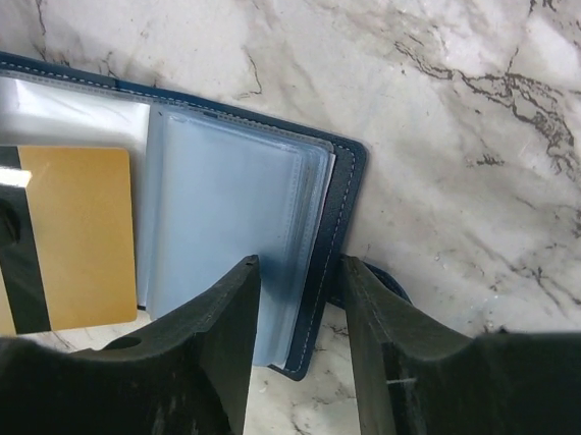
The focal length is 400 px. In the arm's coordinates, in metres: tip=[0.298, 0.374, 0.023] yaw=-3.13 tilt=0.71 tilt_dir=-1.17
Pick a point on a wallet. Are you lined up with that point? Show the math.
Wallet: at (30, 111)
Where the gripper would land if lowered vertically: (302, 265)
Gap right in the image ≈ -0.102 m
Gap up in the image ≈ 0.058 m
Image right, in the arm's axes = (cos(yaw), sin(yaw)) = (cos(-3.13), sin(-3.13)) = (-1.000, -0.012)
Image up, in the arm's axes = (-sin(yaw), cos(yaw)) = (0.012, -1.000)
Move = gap right × image right + gap up × image up = -0.102 × (-1.000, -0.012) + 0.058 × (0.012, -1.000) = (0.103, -0.057) m
Goal = tip + move = (0.298, 0.374) + (0.103, -0.057) = (0.401, 0.317) m
Length of the move = √(0.103² + (-0.057)²) = 0.118 m
Lined up (within 0.02 m)? 0.118 ≥ 0.02, so no
